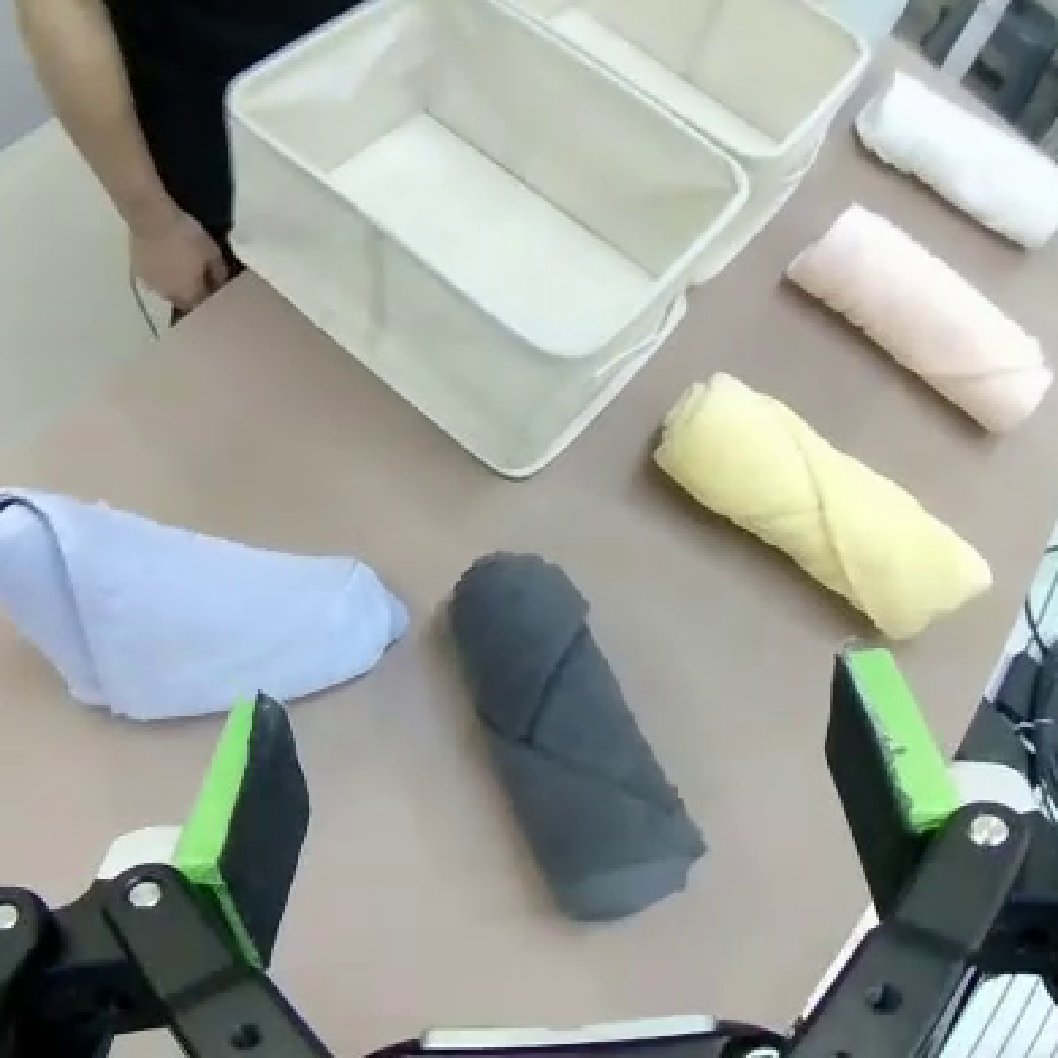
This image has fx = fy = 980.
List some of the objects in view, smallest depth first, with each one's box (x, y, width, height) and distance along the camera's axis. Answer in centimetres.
- dark gray rolled towel: [450, 553, 255, 367], 47.4 cm
- yellow rolled towel: [654, 374, 339, 266], 59.8 cm
- pink rolled towel: [787, 203, 266, 231], 70.0 cm

